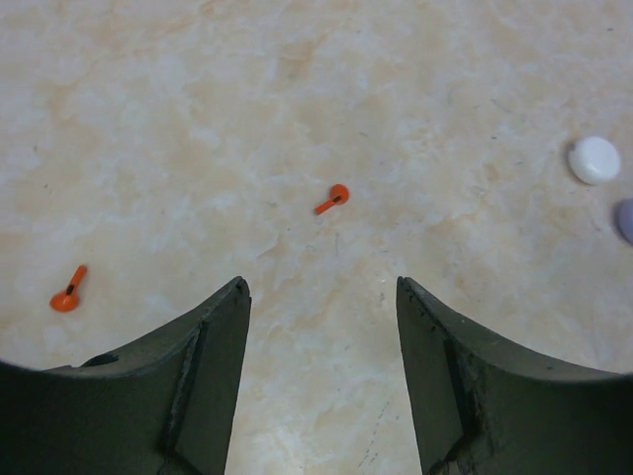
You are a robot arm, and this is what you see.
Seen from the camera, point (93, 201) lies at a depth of 28.0 cm.
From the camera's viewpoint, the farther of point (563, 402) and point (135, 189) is point (135, 189).
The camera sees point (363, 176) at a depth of 33.1 cm.
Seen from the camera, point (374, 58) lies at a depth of 36.5 cm.
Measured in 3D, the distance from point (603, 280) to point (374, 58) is 29.9 cm.
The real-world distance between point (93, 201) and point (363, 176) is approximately 21.0 cm.
